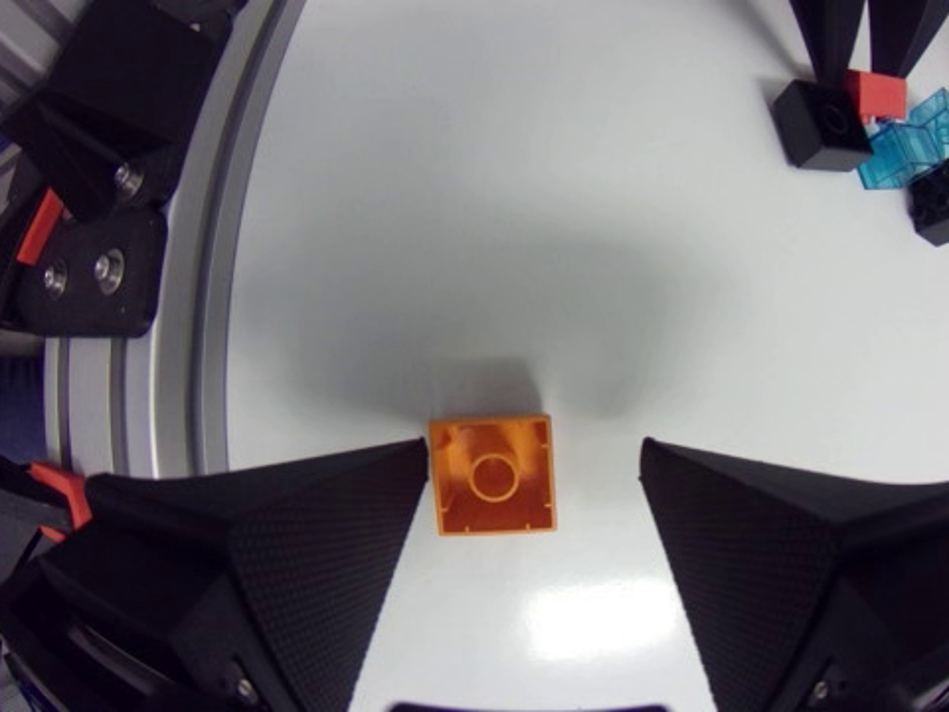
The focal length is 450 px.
* **the orange brick @ [493, 475] depth from viewpoint:** 114mm.
* **grip width for the orange brick @ [493, 475]:** 32mm.
